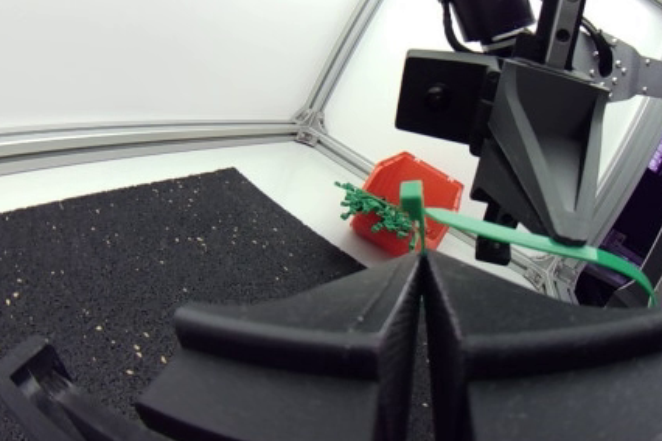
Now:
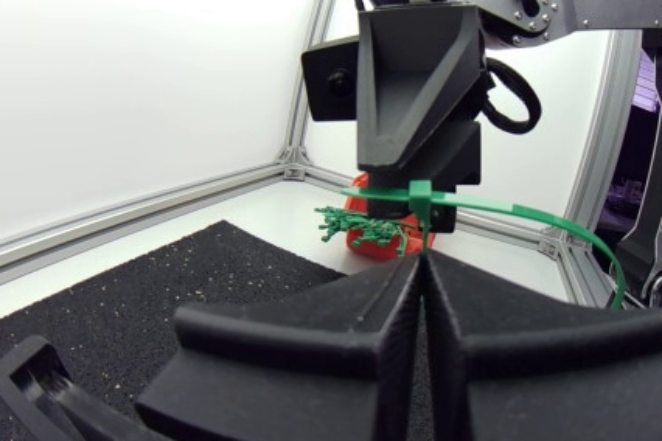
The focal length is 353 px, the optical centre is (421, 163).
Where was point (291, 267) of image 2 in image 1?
[296, 235]
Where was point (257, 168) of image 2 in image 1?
[271, 122]
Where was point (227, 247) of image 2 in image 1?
[234, 197]
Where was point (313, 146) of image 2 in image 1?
[331, 116]
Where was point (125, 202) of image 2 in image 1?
[136, 123]
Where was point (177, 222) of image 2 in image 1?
[183, 157]
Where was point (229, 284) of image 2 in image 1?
[232, 238]
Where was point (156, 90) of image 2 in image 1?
[200, 17]
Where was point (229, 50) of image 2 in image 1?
out of view
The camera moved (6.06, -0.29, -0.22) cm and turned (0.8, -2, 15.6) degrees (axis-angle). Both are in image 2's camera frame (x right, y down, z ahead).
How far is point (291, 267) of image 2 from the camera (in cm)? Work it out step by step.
Same point in image 1: (296, 235)
Lens distortion: too large to triangulate
Depth: about 44.8 cm
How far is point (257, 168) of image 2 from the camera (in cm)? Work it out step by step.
Same point in image 1: (271, 122)
Lens distortion: too large to triangulate
Depth: about 75.3 cm
